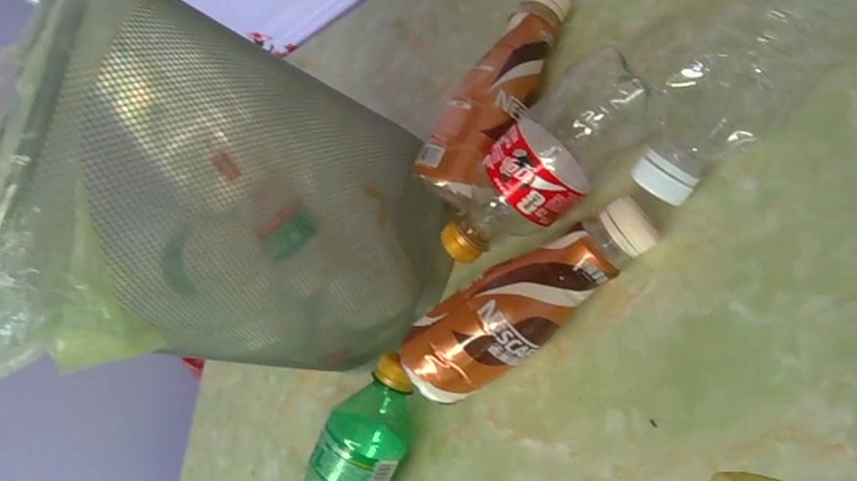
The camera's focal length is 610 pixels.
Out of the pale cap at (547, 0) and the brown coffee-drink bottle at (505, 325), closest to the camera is the brown coffee-drink bottle.
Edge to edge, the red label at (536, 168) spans 58 mm.
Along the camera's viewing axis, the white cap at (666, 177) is 314 mm out.
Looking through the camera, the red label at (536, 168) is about 348 mm away.
